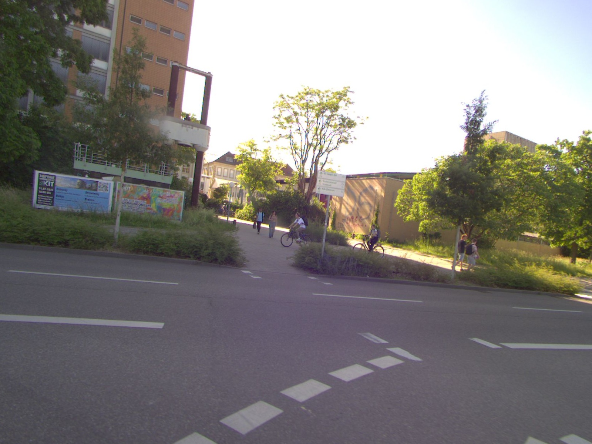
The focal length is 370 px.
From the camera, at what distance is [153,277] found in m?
8.36

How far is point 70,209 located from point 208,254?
11.9m

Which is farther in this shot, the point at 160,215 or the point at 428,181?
the point at 428,181

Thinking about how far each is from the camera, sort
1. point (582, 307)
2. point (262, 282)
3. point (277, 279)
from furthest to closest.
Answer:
point (582, 307) > point (277, 279) > point (262, 282)

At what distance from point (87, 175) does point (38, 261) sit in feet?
41.8

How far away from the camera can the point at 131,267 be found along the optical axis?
9.33 metres

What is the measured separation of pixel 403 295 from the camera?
394 inches

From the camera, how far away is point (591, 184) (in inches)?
1175

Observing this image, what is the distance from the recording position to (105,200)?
19.3 meters

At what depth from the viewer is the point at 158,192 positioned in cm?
2046

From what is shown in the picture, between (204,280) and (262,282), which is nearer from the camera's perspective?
(204,280)

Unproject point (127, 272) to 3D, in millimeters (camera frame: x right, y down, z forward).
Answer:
(-3908, 1127, 8742)

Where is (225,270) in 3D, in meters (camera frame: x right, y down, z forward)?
(-2.03, 1.36, 10.80)

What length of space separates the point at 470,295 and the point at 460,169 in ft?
15.2

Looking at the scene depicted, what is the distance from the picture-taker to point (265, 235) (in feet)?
79.4

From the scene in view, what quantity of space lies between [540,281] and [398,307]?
33.6 feet

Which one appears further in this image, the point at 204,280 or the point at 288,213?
the point at 288,213

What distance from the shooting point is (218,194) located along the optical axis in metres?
67.3

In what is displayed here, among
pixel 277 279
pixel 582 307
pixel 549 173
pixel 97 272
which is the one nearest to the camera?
pixel 97 272

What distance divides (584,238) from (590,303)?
19.9 m

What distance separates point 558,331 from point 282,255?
10.1 meters

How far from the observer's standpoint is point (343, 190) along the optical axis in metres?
12.5

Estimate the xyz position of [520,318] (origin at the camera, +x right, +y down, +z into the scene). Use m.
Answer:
(5.55, 2.29, 8.65)
